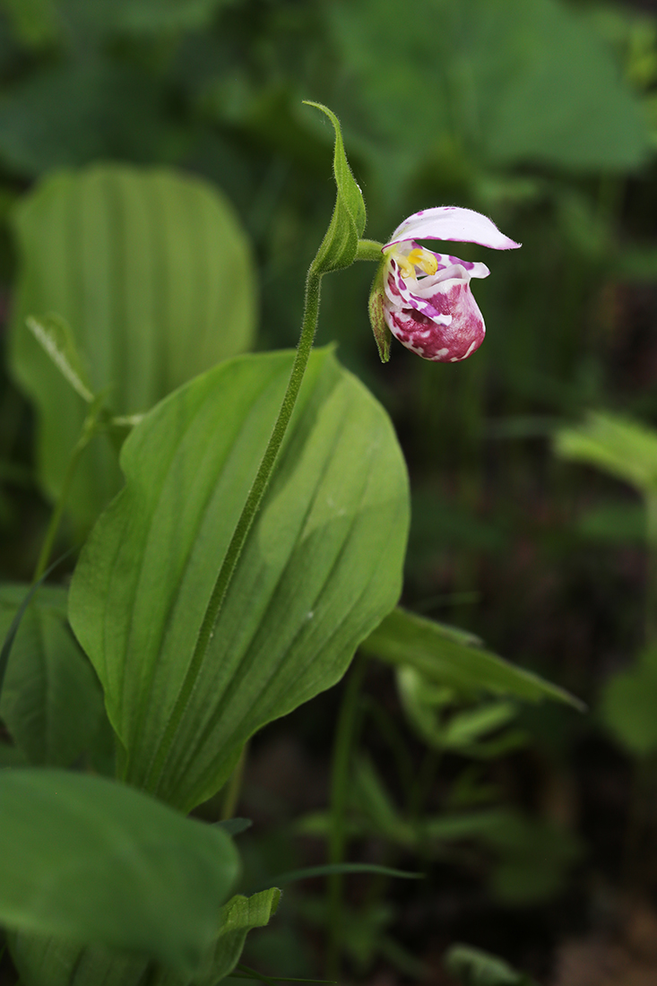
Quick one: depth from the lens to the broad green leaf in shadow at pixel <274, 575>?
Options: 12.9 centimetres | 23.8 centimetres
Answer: 23.8 centimetres
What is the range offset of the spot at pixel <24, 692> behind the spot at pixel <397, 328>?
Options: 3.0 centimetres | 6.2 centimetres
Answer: 3.0 centimetres
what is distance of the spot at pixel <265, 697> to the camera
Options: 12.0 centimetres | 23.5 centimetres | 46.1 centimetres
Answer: 23.5 centimetres
